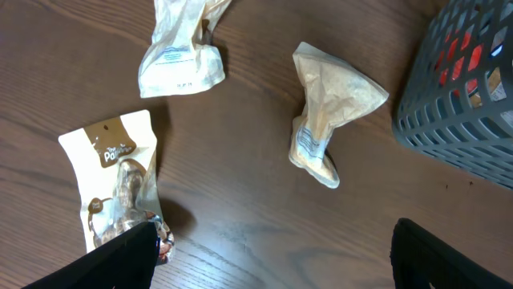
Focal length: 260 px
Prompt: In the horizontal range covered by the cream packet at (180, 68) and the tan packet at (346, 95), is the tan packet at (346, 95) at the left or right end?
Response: right

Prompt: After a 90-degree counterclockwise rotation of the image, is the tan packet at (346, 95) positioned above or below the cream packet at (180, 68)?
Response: above

